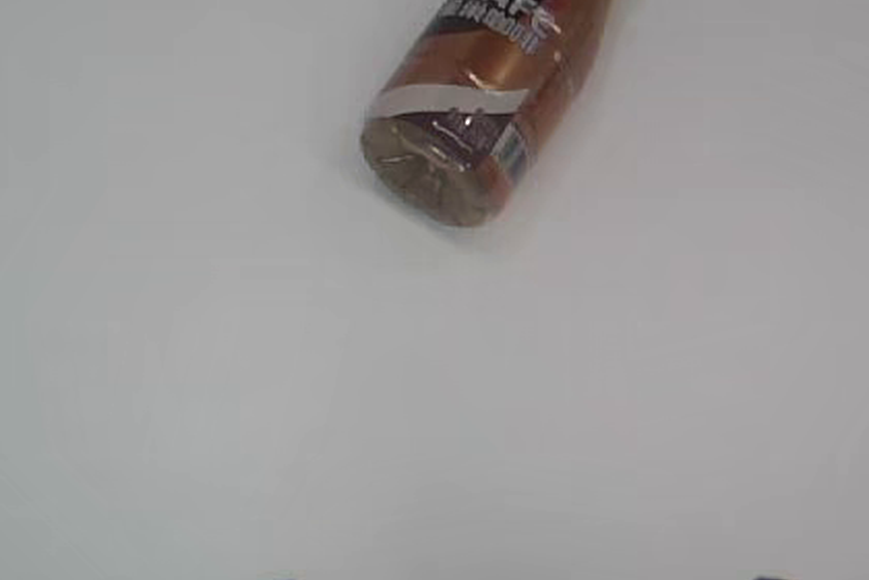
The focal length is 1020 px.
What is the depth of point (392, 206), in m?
0.39
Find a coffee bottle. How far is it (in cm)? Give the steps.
Pixel: (495, 52)
Opposite edges: (441, 6), (574, 97)
Apparent size = √((574 − 441)² + (97 − 6)²) = 161 px
True size ≈ 5.7 cm
Depth = focal length × true size / apparent size = 1020 × 5.7 / 161 = 36.1 cm
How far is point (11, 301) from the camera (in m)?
0.36
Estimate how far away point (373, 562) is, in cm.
35.9
